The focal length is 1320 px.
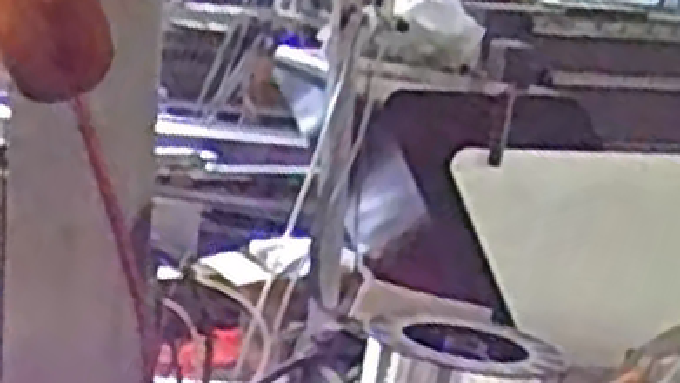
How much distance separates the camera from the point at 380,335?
1.901 metres

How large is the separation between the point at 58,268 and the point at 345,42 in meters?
1.035

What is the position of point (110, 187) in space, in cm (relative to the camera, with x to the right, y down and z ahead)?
(-34.2, -0.7, 196.6)

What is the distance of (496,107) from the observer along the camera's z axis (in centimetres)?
263.2

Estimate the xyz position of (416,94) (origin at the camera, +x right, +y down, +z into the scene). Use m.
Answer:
(0.156, -0.196, 2.713)

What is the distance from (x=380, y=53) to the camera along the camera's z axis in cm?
278.5

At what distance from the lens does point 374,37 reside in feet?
8.990

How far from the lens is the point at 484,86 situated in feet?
9.414

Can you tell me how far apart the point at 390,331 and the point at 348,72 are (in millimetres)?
1023

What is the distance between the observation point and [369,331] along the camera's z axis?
192.8cm

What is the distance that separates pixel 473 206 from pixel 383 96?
0.314 m

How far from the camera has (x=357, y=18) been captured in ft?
8.929

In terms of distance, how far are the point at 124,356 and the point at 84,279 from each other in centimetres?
17.0

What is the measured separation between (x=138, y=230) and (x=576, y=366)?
1273 millimetres

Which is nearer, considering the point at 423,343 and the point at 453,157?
the point at 423,343

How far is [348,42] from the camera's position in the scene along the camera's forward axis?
9.257 feet

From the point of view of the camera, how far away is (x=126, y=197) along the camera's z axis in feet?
6.656

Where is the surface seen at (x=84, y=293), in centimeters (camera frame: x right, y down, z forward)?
(-40.1, 15.9, 205.8)

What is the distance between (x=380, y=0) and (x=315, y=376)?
0.981m

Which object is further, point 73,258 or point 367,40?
point 367,40
